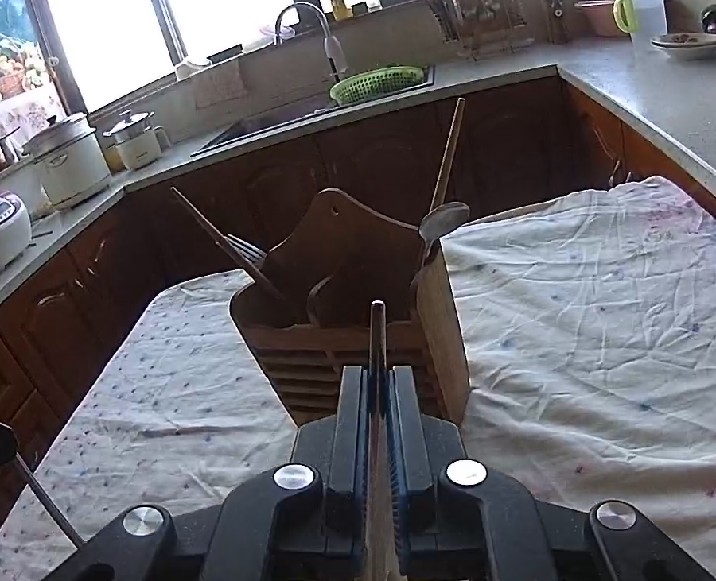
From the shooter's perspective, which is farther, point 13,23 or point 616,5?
point 13,23

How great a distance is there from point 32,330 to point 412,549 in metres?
1.28

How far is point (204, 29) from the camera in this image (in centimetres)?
175.6

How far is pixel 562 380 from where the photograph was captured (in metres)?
0.34

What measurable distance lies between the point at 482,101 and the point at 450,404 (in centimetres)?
102.3

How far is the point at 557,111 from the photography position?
1.11 metres

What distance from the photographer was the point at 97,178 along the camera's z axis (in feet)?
4.83

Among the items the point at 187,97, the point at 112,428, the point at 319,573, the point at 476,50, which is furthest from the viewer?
the point at 187,97

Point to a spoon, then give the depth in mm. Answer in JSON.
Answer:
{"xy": [445, 217], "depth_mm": 285}

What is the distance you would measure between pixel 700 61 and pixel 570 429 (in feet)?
3.09

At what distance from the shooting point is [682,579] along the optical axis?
4.7 centimetres

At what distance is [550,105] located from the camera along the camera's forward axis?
1.11 metres

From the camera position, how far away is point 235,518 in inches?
2.65

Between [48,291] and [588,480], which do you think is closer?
[588,480]

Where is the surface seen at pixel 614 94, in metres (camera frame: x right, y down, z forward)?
(0.446, -0.333, 0.717)

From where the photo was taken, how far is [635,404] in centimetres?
29.8

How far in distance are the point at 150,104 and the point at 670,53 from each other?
73.63 inches

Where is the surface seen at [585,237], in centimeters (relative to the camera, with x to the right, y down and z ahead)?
(24.4, -5.4, 48.4)
